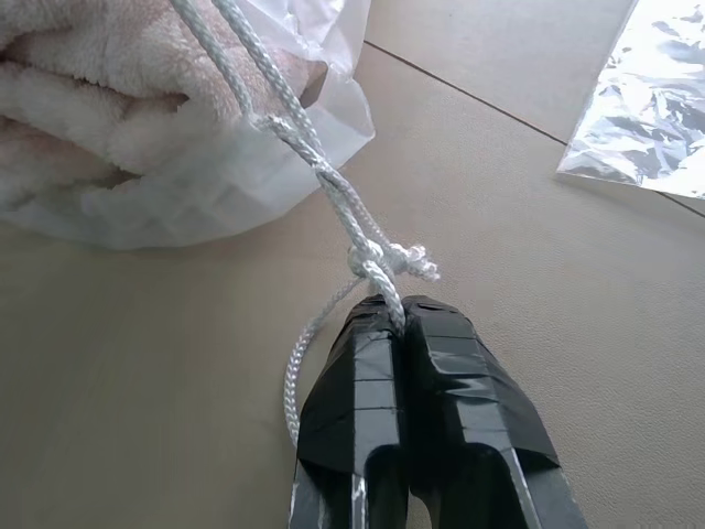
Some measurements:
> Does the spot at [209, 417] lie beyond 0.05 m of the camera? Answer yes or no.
Yes.
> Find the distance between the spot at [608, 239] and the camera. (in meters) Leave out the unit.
0.134
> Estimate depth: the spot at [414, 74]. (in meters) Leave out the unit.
0.184
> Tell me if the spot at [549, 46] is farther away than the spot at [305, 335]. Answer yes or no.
Yes.
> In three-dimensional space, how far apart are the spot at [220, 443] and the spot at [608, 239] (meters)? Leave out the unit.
0.129
